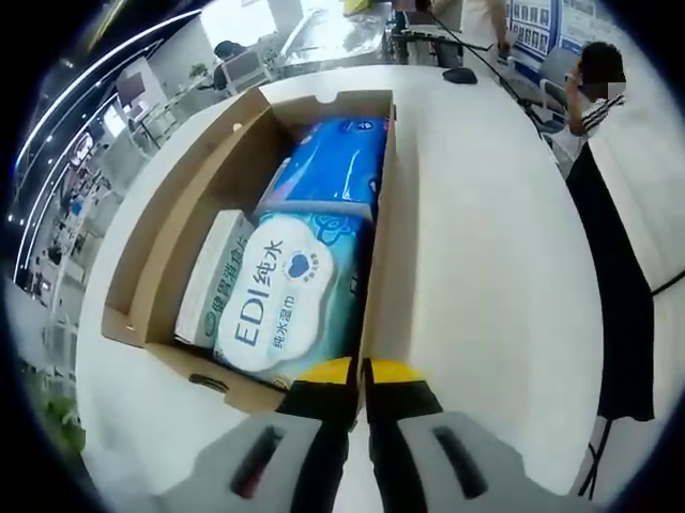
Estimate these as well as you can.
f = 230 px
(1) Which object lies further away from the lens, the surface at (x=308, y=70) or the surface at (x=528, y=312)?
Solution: Farther: the surface at (x=308, y=70)
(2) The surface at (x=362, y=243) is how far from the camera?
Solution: I'd say 16.1 cm.
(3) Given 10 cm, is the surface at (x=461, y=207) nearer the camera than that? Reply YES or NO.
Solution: NO.
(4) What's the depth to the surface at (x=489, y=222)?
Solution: The camera is 20.5 cm from the surface at (x=489, y=222).
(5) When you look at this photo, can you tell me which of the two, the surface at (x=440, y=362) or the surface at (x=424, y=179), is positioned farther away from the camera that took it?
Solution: The surface at (x=424, y=179) is deeper.
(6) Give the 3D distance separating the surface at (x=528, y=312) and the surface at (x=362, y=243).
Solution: Best guess: 16.4 cm.
